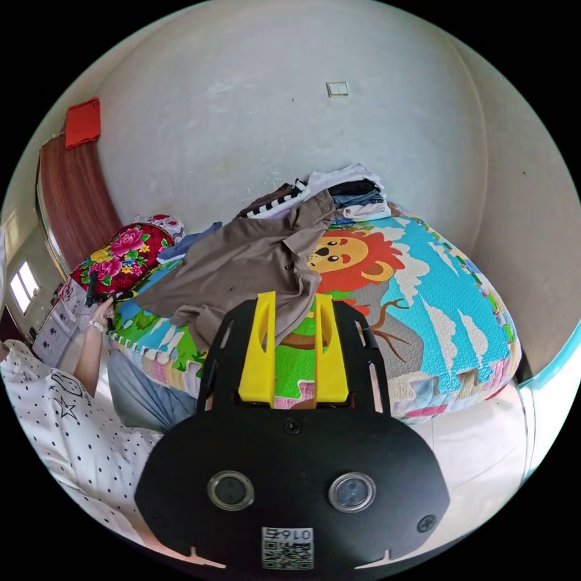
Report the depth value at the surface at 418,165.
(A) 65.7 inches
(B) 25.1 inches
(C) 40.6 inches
(B) 25.1 inches
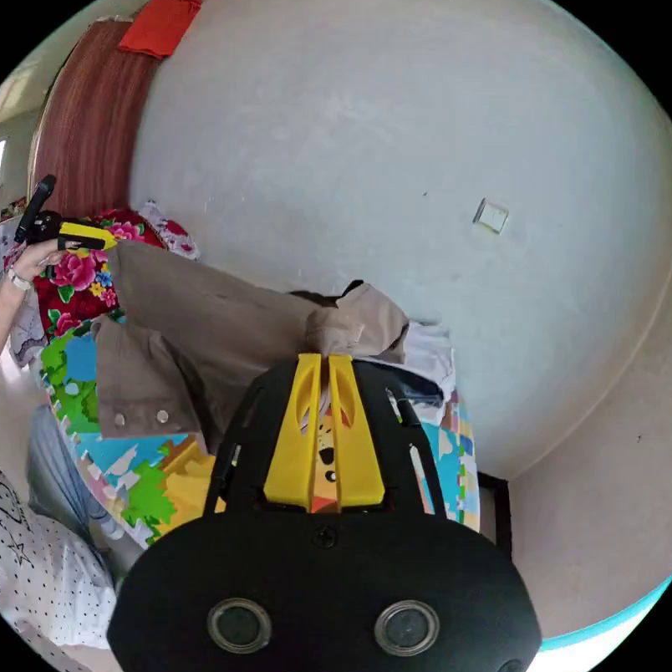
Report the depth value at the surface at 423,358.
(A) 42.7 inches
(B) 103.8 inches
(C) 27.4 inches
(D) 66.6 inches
(C) 27.4 inches
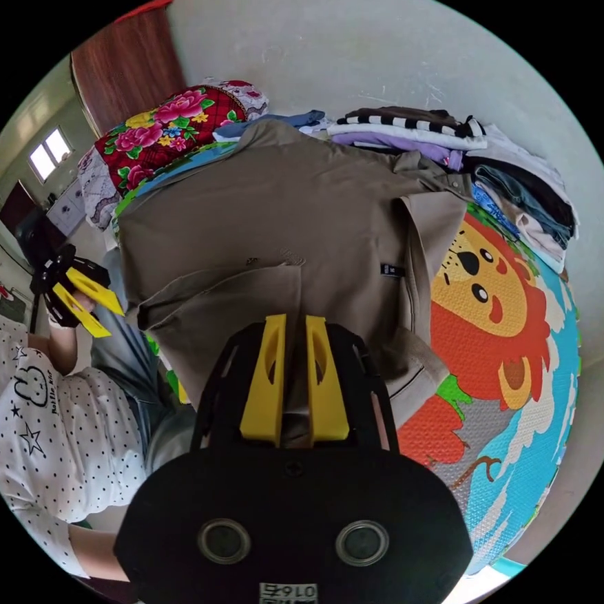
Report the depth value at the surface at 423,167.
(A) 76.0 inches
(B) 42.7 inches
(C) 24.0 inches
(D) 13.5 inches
(D) 13.5 inches
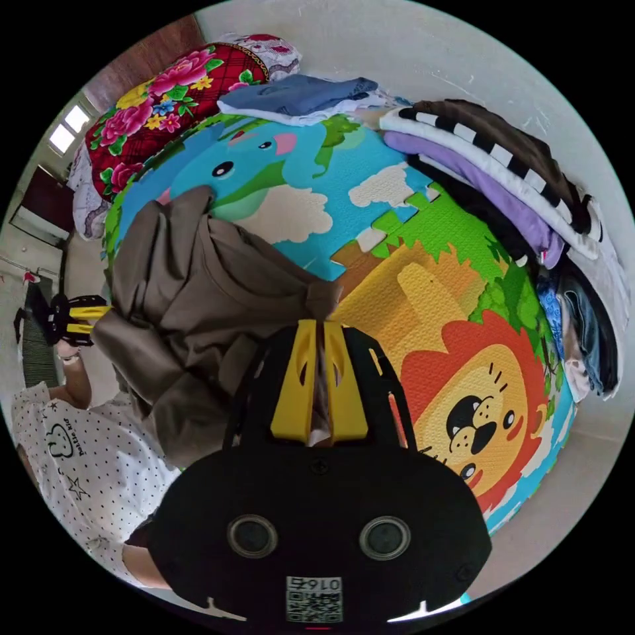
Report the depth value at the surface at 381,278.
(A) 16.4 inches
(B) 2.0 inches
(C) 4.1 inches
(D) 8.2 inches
(D) 8.2 inches
